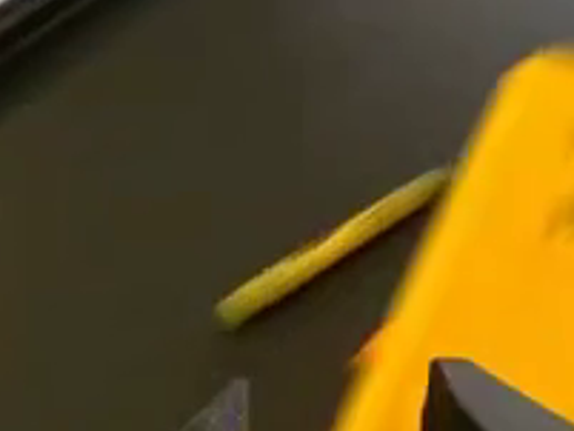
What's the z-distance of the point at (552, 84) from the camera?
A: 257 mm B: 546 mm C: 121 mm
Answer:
A: 257 mm
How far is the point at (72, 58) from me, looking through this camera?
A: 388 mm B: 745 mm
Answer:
A: 388 mm
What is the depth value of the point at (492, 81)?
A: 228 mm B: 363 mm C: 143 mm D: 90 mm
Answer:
B: 363 mm
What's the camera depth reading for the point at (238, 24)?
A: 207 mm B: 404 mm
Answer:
B: 404 mm
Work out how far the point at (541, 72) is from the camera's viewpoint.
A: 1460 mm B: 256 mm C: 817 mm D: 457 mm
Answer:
B: 256 mm
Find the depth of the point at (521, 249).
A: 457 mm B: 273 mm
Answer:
B: 273 mm
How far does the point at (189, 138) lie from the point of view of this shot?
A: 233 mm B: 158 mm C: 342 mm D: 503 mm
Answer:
C: 342 mm
